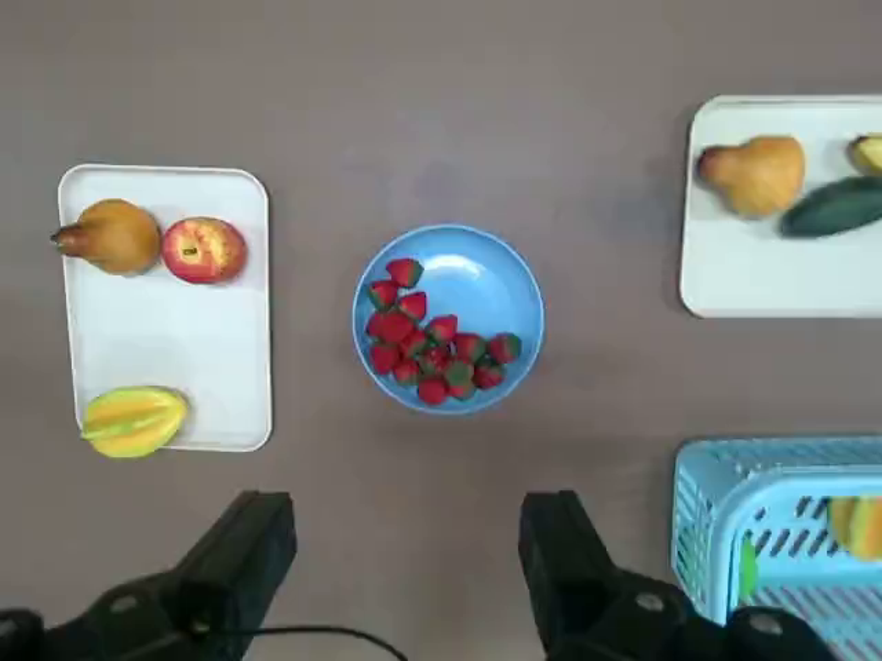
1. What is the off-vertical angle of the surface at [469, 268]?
About 88°
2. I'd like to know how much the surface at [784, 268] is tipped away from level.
About 0°
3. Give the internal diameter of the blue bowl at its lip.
About 7.5 inches
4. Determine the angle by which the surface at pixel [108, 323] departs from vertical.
About 90°
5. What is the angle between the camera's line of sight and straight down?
About 9°
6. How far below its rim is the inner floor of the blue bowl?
About 0.8 inches
